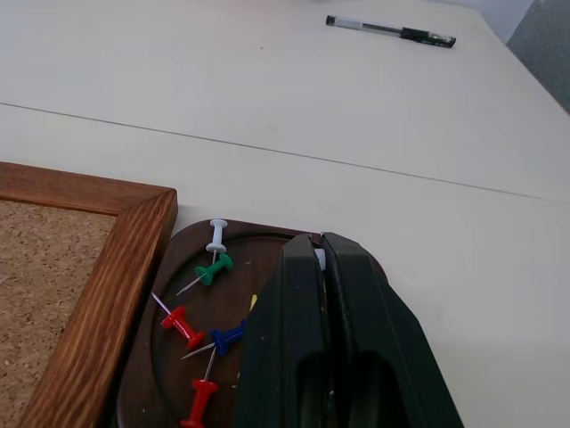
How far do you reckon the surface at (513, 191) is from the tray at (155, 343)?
Approximately 235 mm

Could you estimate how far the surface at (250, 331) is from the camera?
Approximately 63 mm

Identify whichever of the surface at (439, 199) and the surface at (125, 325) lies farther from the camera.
The surface at (439, 199)

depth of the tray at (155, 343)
Approximately 120 mm

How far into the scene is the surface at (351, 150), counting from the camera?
Approximately 231 mm

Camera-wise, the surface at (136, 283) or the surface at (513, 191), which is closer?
The surface at (136, 283)

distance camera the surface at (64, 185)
Approximately 149 mm

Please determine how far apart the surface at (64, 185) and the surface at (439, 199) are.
Approximately 199 mm

